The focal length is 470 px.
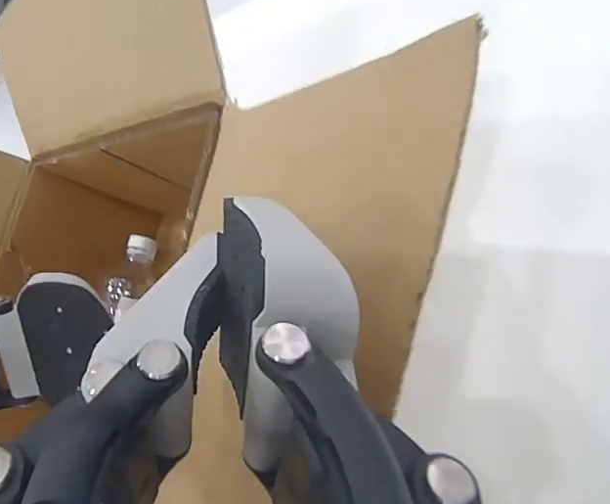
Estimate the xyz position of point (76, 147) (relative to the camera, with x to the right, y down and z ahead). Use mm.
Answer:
(-175, -80, 333)

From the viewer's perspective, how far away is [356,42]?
1.294 feet

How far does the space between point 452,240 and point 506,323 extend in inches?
2.30

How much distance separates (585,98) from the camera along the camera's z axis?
0.883ft

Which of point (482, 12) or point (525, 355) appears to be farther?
point (482, 12)

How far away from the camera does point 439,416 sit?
0.887 feet

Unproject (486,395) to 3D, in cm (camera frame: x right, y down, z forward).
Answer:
(9.3, 7.5, 25.9)

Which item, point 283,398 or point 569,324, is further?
point 569,324

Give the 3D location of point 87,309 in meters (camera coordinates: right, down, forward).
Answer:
(-0.084, 0.022, 0.171)

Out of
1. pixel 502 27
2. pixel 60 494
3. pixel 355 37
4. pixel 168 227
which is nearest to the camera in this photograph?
pixel 60 494

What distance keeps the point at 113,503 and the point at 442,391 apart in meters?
0.233

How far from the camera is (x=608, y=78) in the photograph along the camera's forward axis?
0.263 m

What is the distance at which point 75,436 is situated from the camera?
66 millimetres

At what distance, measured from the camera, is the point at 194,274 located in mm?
107

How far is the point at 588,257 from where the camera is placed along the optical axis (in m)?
0.248

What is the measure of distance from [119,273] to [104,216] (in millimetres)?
64

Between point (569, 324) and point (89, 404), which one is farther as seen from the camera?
point (569, 324)

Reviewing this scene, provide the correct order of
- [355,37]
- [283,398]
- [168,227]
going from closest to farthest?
[283,398] < [355,37] < [168,227]

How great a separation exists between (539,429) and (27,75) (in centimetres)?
41.8

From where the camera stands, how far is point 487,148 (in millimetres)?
298

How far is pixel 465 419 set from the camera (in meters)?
0.262

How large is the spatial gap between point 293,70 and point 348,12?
7.0cm

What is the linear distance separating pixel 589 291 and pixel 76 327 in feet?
0.780
